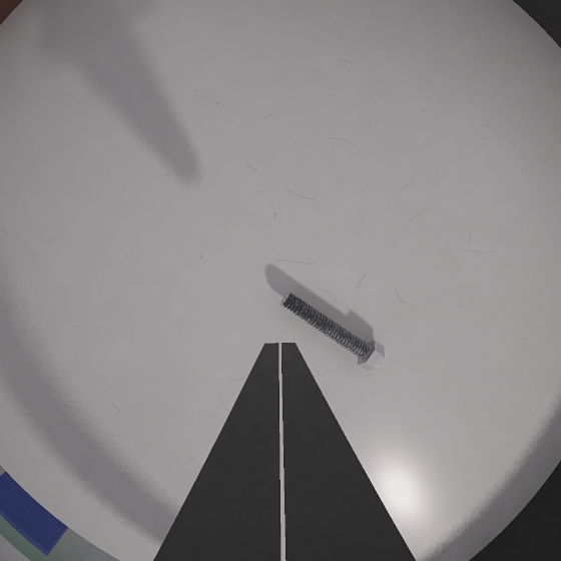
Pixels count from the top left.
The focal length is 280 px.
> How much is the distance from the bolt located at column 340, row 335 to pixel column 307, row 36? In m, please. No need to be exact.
0.22 meters
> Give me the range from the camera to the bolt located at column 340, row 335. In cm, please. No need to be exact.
15 centimeters
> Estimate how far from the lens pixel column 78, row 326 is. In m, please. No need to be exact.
0.16 meters
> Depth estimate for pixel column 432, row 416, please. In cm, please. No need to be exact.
17 centimeters
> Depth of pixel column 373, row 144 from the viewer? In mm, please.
159 millimeters
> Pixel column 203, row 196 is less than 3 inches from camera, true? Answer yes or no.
no
